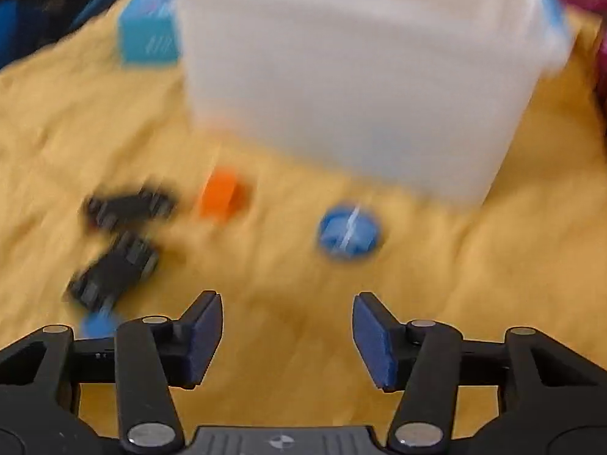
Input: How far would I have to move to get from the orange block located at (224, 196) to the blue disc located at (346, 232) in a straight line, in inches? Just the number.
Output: 3.2
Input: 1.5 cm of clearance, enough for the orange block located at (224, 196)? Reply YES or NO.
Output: NO
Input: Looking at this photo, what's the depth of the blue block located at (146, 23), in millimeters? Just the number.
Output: 400
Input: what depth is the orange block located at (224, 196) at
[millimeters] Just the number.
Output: 289
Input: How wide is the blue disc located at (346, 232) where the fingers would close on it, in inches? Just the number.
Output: 1.5
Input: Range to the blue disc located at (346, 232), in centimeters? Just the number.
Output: 27.5
